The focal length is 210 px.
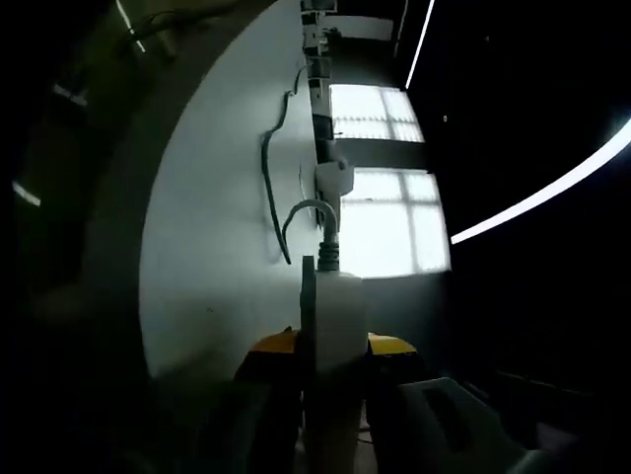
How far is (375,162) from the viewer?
3.307 meters

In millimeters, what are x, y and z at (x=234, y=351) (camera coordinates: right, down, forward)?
(-82, 97, 145)

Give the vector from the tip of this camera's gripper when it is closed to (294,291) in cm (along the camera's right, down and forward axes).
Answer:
(-7.6, 7.1, 32.5)

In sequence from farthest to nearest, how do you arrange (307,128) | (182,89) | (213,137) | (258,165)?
(307,128) > (258,165) > (213,137) > (182,89)

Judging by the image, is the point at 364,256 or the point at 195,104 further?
the point at 364,256

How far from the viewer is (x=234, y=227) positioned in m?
0.172

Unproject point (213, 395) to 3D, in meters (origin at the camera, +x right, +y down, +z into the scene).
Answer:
(-0.081, 0.110, 0.096)

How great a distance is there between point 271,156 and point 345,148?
340.2 cm

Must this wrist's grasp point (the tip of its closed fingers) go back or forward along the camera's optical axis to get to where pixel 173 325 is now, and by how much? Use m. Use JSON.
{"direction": "back", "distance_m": 0.045}

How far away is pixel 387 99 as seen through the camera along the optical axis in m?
3.751

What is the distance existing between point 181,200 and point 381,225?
10.315 ft

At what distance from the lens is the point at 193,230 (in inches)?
4.34

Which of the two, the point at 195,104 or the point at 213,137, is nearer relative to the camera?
the point at 195,104

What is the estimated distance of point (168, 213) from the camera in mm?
85

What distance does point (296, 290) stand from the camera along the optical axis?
0.480 metres

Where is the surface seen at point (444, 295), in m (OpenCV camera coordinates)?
(1.837, 0.932, 2.869)

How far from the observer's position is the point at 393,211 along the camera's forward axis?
124.26 inches

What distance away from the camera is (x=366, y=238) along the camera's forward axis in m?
3.077

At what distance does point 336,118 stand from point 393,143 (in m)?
1.223

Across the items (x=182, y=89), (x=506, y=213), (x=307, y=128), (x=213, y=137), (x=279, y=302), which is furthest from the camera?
(x=506, y=213)

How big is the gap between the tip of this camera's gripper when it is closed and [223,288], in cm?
8.4

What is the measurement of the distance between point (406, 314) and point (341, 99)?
4.297 m

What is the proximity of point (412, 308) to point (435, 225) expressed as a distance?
138.3cm

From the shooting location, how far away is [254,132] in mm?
215

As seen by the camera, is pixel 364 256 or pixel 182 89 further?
pixel 364 256

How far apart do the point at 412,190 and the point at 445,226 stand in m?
0.828

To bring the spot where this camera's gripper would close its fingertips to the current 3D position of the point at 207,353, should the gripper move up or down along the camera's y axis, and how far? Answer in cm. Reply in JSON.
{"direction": "down", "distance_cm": 2.7}
